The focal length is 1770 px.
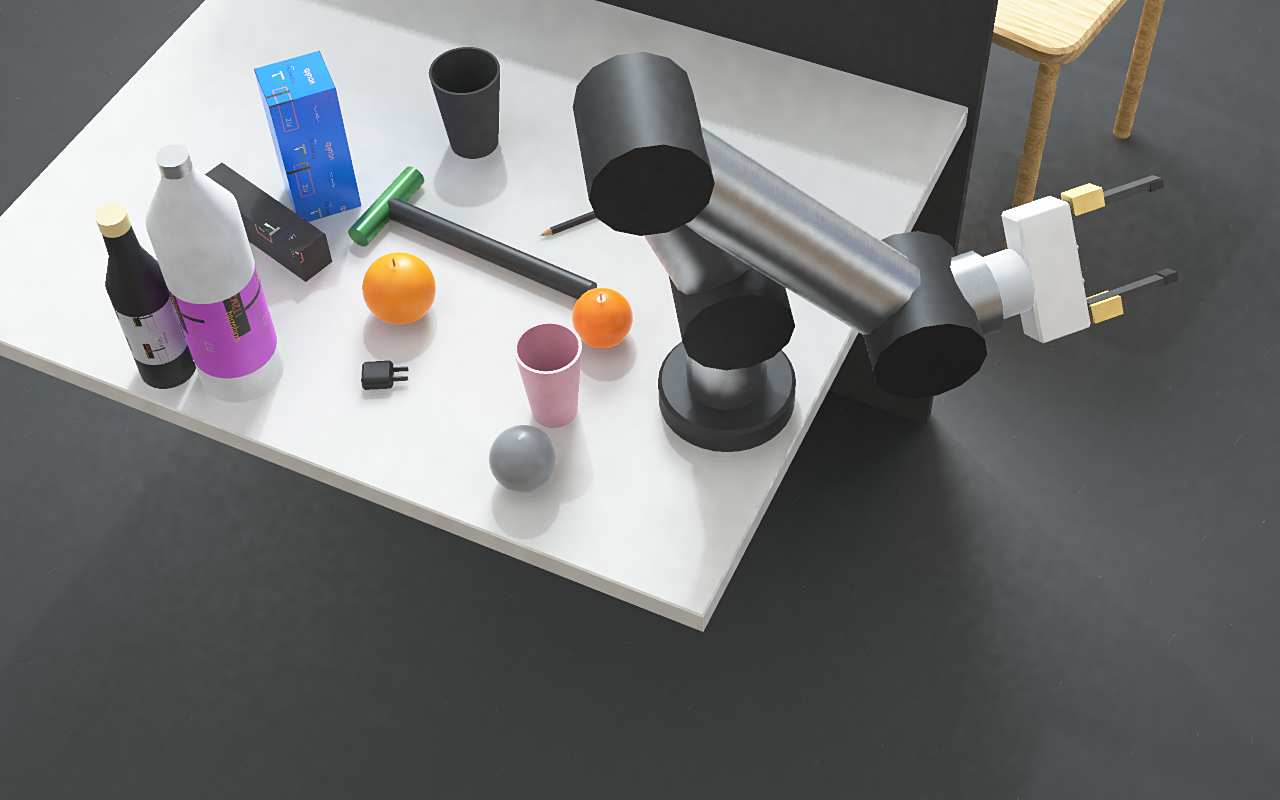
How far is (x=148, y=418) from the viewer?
259.9 cm

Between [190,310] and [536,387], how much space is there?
0.34 m

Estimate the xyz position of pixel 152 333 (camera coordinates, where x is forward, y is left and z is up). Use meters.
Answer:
(1.779, 0.491, 0.067)

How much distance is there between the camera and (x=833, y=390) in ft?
8.49

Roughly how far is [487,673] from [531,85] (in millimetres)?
766

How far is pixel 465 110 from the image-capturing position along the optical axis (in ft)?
6.48

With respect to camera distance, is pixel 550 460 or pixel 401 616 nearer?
pixel 550 460

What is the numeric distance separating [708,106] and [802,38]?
0.14 meters

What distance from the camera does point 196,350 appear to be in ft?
5.84

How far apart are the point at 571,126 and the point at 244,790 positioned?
92.7 centimetres

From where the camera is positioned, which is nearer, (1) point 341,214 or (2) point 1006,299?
(2) point 1006,299

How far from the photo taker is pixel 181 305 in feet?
5.66

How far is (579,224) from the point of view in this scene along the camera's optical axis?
197.5cm

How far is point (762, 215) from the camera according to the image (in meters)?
1.53

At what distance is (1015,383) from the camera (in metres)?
2.59

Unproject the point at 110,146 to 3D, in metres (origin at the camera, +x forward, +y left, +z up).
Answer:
(2.077, 0.623, 0.298)

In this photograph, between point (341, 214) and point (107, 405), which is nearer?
point (341, 214)
